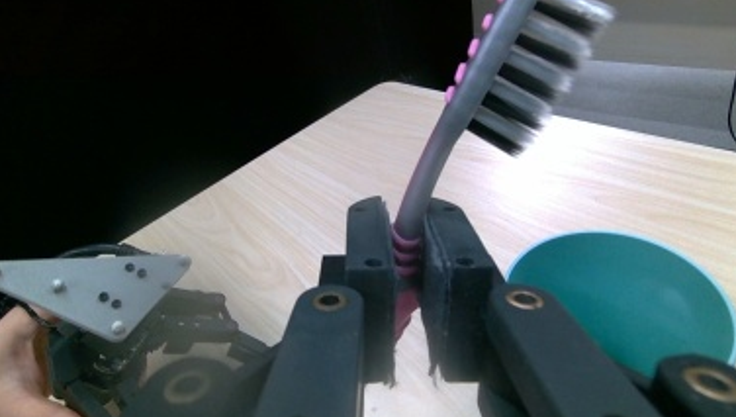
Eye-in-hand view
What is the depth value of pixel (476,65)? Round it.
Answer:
approximately 3 inches
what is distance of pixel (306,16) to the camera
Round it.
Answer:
approximately 49 inches
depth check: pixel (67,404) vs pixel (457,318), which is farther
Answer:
pixel (67,404)
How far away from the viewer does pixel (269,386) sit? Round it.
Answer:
approximately 2 inches
